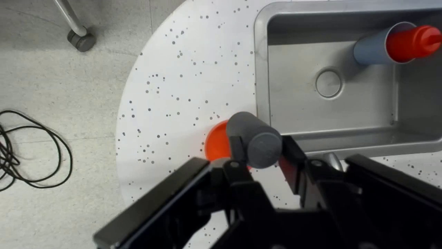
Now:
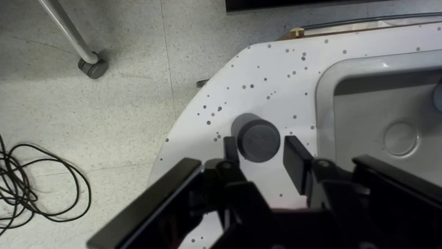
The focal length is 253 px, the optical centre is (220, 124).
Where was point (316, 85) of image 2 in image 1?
[254, 20]
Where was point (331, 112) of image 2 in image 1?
[265, 41]
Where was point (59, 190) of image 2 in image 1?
[41, 157]
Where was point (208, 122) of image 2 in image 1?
[173, 43]
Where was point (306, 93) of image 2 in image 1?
[247, 26]
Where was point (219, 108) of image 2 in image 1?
[182, 33]
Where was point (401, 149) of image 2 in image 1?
[329, 92]
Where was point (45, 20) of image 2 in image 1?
out of view
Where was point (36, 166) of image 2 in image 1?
[19, 133]
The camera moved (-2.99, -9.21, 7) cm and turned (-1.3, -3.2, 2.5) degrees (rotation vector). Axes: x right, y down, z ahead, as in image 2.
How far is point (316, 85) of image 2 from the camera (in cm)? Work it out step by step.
In image 1: (254, 20)
Lens distortion: small
Corrected for the turn = (254, 20) rotated by (1.3, 3.2, -2.5) degrees = (264, 11)
Disparity in y = 11 − 85 = -74 px
Pixels from centre = 11 − 124 = -113 px
Depth = (focal length × move down − pixels from centre × move ahead) ÷ disparity = (253 × (-9.21) − (-113) × 7) ÷ (-74) = (-2330.13 − (-791)) ÷ (-74) = -1539.13 ÷ (-74) = 20.8 cm
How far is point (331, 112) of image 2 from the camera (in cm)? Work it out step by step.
In image 1: (265, 41)
Lens distortion: small
Corrected for the turn = (265, 41) rotated by (1.3, 3.2, -2.5) degrees = (276, 31)
Disparity in y = 31 − 112 = -81 px
Pixels from centre = 31 − 124 = -93 px
Depth = (focal length × move down − pixels from centre × move ahead) ÷ disparity = (253 × (-9.21) − (-93) × 7) ÷ (-81) = (-2330.13 − (-651)) ÷ (-81) = -1679.13 ÷ (-81) = 20.7 cm
